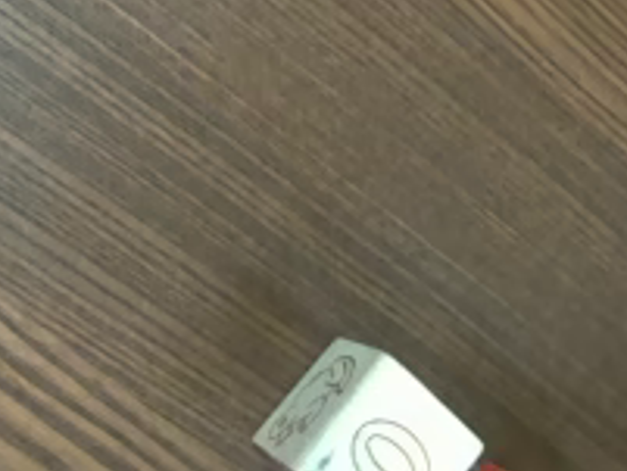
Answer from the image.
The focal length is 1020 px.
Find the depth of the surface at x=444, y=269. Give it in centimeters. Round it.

The depth is 24 cm.

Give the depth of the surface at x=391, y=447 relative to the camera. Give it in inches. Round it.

8 in, roughly.

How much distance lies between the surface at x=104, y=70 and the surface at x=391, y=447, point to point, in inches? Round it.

approx 4 in

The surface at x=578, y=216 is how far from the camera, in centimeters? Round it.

Maybe 25 cm.

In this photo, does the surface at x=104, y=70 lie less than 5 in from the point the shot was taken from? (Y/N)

N

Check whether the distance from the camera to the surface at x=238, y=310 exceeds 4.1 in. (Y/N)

Y

